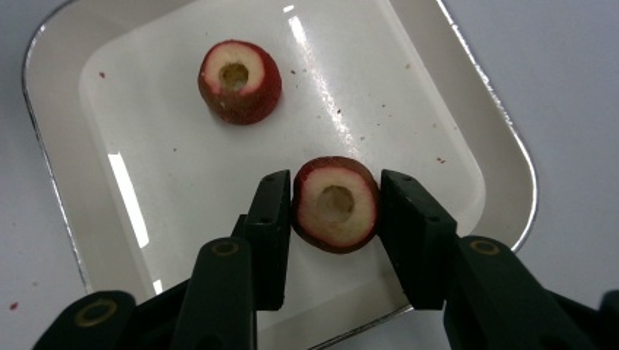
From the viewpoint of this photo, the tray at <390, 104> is 12.2 centimetres away.
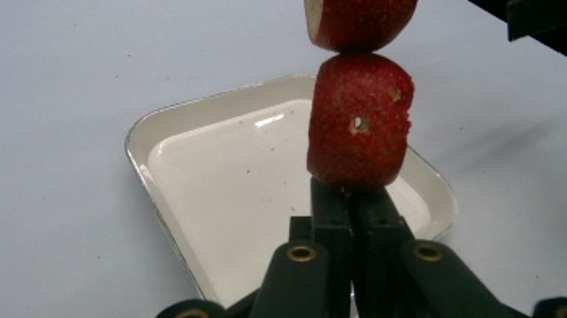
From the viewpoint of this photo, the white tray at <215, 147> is 21.7 centimetres away.
